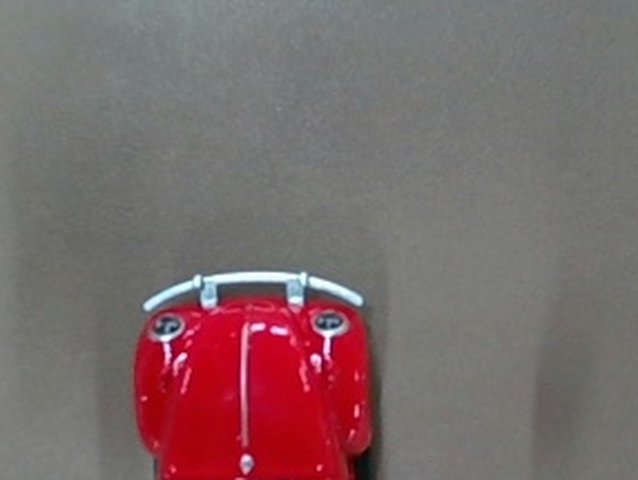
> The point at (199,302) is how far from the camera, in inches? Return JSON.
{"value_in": 7.0}
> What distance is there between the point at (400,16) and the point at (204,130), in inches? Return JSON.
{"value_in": 1.8}
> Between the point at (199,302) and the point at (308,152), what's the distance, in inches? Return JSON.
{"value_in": 1.5}
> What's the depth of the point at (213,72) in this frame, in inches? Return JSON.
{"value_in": 7.0}
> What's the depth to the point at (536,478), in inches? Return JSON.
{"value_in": 7.0}
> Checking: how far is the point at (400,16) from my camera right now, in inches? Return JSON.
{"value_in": 7.0}
